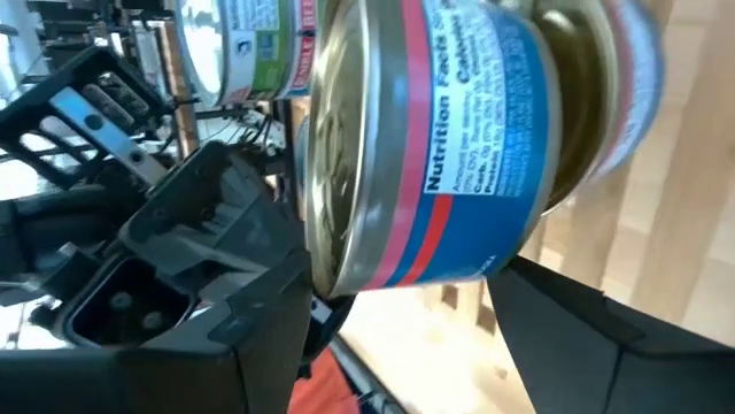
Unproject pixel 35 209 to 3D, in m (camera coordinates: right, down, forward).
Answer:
(-0.182, 0.002, 0.205)

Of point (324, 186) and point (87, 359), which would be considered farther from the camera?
point (324, 186)

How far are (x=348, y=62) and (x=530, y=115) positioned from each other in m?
0.041

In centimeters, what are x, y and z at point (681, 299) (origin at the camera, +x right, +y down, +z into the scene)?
(11.2, 3.3, 13.0)

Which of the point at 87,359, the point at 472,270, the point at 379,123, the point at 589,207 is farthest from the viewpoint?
the point at 589,207

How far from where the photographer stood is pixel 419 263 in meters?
0.084

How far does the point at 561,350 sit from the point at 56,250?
248mm

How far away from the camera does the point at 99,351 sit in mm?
36

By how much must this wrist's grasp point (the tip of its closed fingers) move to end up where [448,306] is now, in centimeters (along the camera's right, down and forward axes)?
(4.2, 4.4, 12.4)

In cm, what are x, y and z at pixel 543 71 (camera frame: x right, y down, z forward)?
(3.8, -2.8, 7.8)

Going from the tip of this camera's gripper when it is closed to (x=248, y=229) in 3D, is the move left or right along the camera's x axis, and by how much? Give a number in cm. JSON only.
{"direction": "left", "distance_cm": 5.9}

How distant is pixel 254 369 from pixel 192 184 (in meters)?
0.125

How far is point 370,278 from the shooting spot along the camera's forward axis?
3.35 inches

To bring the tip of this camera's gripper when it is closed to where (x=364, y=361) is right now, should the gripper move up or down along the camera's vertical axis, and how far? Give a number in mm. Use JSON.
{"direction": "down", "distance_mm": 311}

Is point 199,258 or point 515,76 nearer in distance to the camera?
point 515,76

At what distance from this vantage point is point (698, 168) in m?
0.116

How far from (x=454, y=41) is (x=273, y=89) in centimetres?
13.6

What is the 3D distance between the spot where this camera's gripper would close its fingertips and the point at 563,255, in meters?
0.097

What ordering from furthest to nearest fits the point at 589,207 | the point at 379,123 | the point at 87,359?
1. the point at 589,207
2. the point at 379,123
3. the point at 87,359

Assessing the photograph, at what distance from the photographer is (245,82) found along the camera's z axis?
176 mm

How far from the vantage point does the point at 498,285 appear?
0.100 m

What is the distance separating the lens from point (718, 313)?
0.405ft

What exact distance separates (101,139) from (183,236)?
0.054 metres

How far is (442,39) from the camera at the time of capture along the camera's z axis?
0.071 m

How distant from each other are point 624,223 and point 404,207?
4.41 inches

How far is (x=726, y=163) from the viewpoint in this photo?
0.110 m

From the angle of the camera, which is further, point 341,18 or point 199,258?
point 199,258
